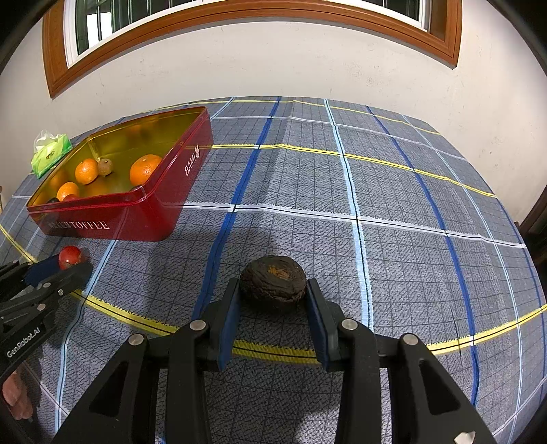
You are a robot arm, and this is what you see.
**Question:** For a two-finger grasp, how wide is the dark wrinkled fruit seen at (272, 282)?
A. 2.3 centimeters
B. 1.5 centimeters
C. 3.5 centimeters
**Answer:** C.

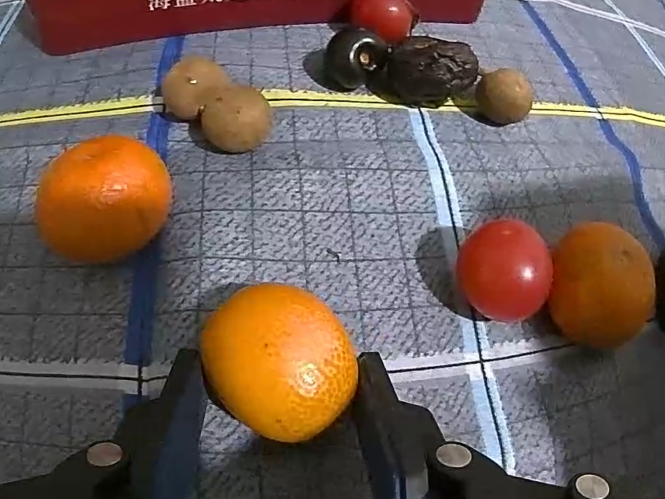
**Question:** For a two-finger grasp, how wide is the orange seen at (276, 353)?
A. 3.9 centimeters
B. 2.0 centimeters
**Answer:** A.

